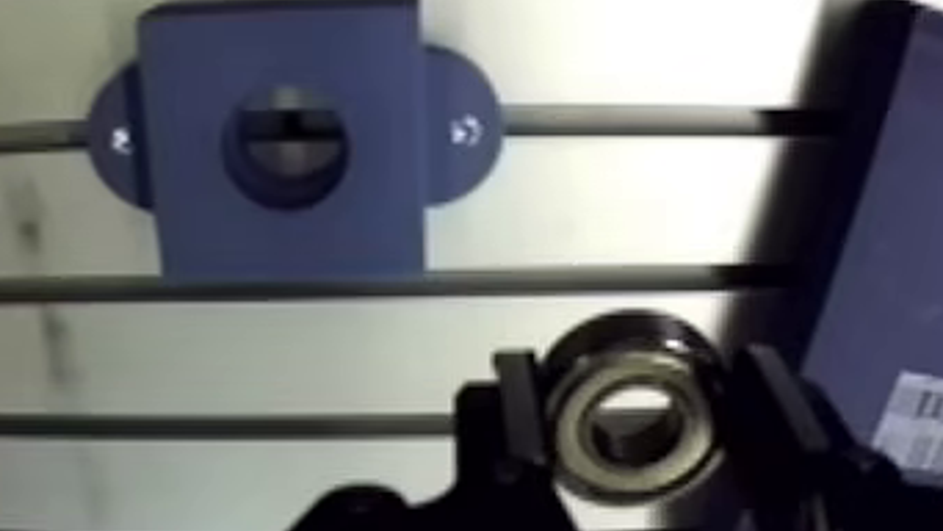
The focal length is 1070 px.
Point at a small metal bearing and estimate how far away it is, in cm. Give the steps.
Position in the image: (629, 457)
Edge pixels: (630, 313), (630, 501)
Apparent span = 501 − 313 = 188 px
Actual span ≈ 3.3 cm
Depth = focal length × actual span ÷ apparent span = 1070 × 3.3 ÷ 188 = 18.8 cm
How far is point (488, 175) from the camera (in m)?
0.299
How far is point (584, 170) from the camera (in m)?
0.309
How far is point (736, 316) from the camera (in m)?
0.329
